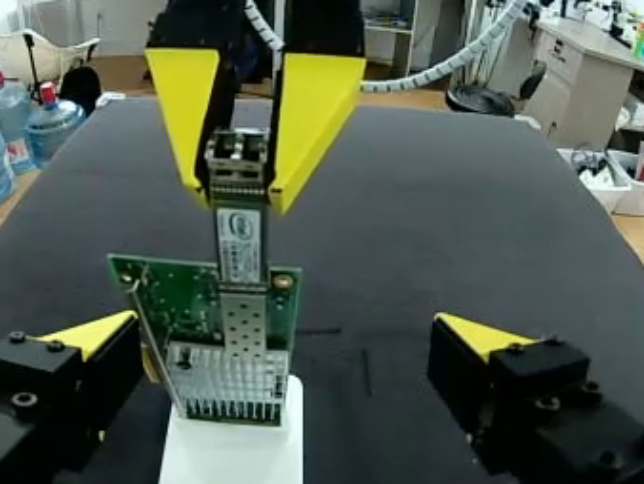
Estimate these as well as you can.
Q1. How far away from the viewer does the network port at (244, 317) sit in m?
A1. 0.143

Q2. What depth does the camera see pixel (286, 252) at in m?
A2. 0.341

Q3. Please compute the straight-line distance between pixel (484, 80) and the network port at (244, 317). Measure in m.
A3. 2.472

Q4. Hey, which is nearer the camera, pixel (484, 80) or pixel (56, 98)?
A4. pixel (56, 98)

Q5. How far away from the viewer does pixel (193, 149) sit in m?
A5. 0.109

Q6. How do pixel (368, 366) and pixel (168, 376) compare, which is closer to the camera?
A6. pixel (168, 376)

